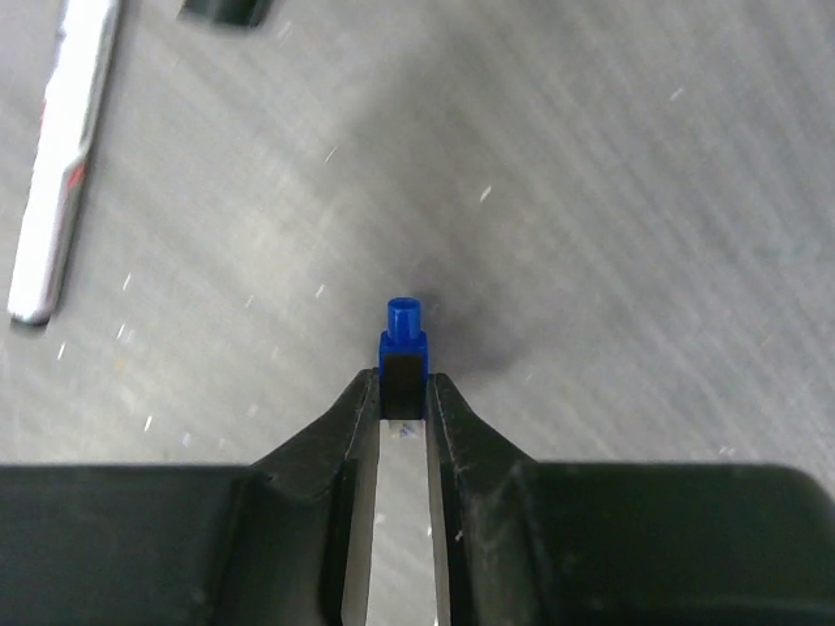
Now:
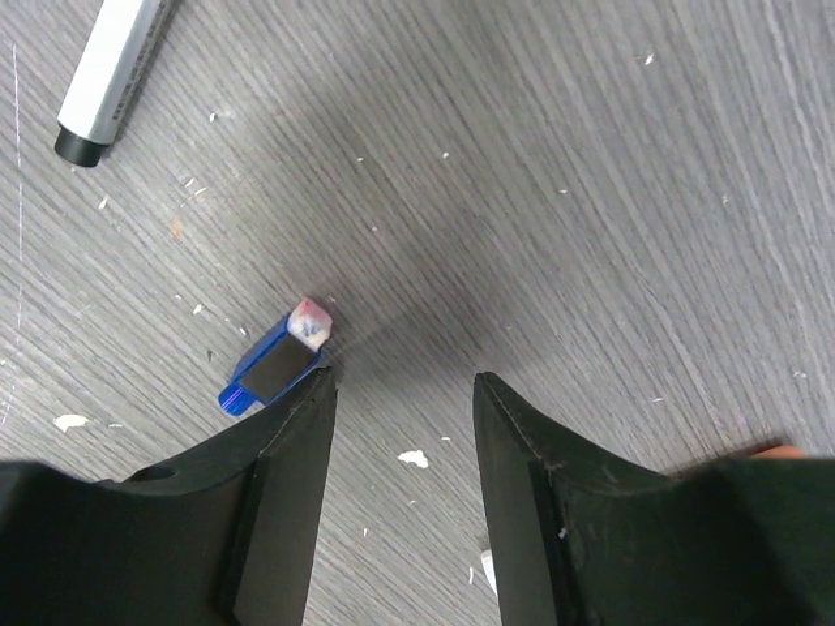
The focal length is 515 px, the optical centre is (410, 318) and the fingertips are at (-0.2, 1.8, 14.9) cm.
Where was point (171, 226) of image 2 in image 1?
[115, 362]
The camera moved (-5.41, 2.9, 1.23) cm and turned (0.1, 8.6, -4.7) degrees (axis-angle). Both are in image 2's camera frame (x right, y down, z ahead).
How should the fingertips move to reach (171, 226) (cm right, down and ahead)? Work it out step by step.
Same point in image 1: (115, 362)
Lens distortion: small
With the camera's turn undone = (115, 362) rotated by (-0.1, -8.6, 4.7) degrees = (-1, 337)
Shift in x = -1 - 171 = -172 px
Pixels from centre = -1 - 410 = -411 px
Depth = (focal length * move right - pixels from centre * move ahead) / shift = (515 * (-5.41) - (-411) * 1.23) / (-172) = (-2786.15 - (-505.53)) / (-172) = -2280.62 / (-172) = 13.3 cm
Right of the camera = (x - centre x) * depth / focal length = (171 - 410) * 13.3 / 515 = -6.2 cm
Down from the camera = (y - centre y) * depth / focal length = (226 - 318) * 13.3 / 515 = -2.4 cm
From the fingertips = (right, down, depth) - fingertips = (-6.2, -2.4, 13.3) - (-0.2, 1.8, 14.9) = (-6.0, -4.2, -1.6) cm
Between the fingers? no
